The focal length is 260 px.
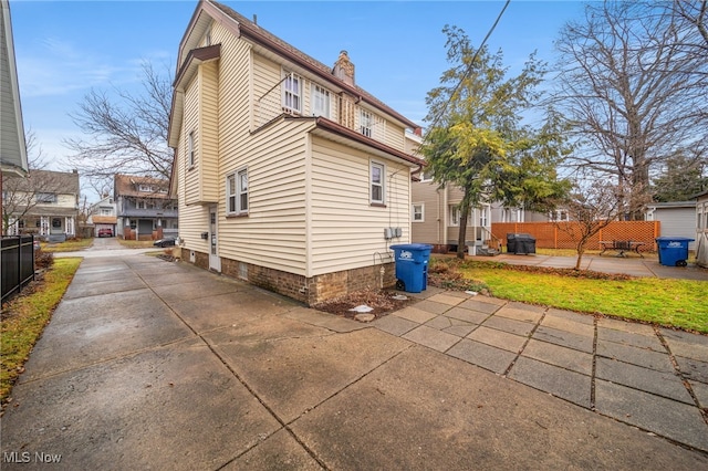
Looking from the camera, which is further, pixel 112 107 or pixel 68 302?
pixel 112 107

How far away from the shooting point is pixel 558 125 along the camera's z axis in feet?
33.6

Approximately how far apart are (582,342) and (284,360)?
440 centimetres

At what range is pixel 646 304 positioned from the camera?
5656 millimetres

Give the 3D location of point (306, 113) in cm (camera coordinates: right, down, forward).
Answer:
(-156, -406, 875)

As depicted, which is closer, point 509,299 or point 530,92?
point 509,299

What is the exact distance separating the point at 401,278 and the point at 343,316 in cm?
250

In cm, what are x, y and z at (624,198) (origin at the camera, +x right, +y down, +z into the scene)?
(890, -122, 866)

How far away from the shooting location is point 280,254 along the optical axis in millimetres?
6449

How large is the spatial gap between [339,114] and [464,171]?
541 cm

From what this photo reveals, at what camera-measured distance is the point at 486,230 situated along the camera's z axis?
1731 cm

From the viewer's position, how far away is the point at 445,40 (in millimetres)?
11578

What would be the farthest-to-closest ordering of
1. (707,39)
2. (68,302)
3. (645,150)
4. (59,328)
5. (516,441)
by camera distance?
(645,150)
(707,39)
(68,302)
(59,328)
(516,441)

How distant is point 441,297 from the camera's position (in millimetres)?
6453

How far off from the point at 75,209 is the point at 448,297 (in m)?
48.9

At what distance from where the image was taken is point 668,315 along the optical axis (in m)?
4.96

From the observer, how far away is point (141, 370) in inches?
125

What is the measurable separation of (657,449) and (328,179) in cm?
581

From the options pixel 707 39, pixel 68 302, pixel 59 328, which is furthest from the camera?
pixel 707 39

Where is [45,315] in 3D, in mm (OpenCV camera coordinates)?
(-5872, 1529, 5020)

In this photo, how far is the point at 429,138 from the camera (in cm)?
1122

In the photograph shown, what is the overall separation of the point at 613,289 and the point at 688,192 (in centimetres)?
2312

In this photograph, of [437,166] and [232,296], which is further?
[437,166]
